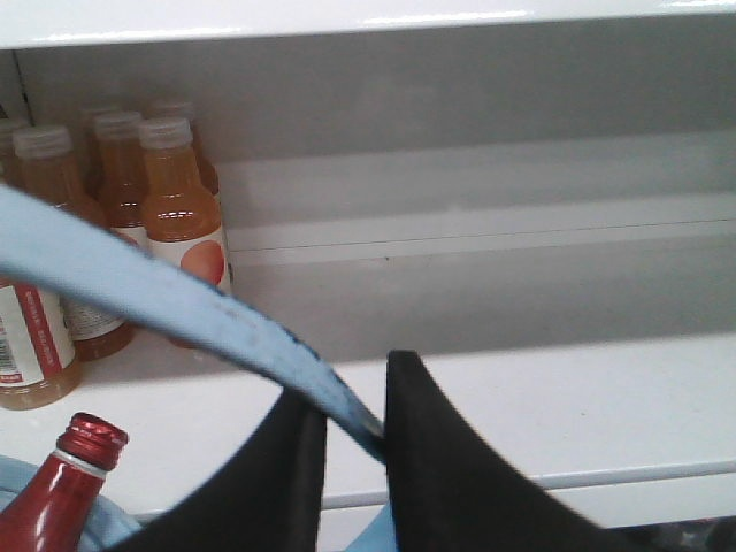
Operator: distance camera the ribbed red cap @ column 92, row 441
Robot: 10.8 in from the camera.
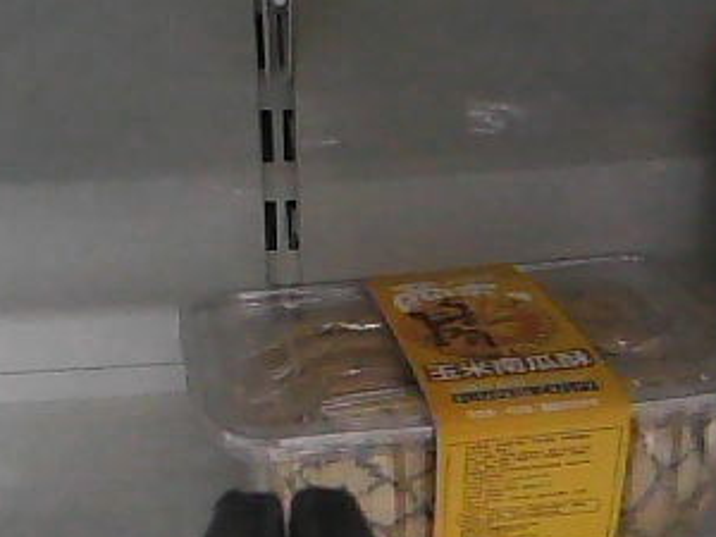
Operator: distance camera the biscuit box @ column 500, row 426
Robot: 17.3 in from the camera.
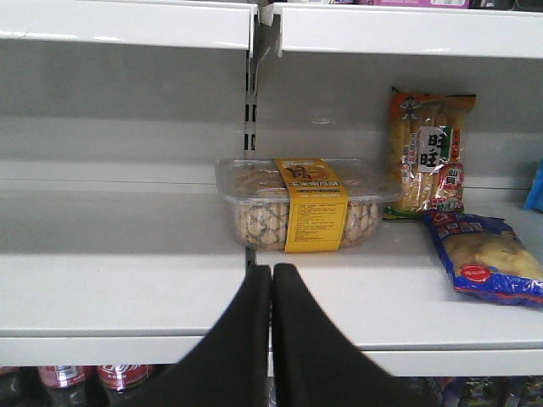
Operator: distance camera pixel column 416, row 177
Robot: 25.8 in from the camera.
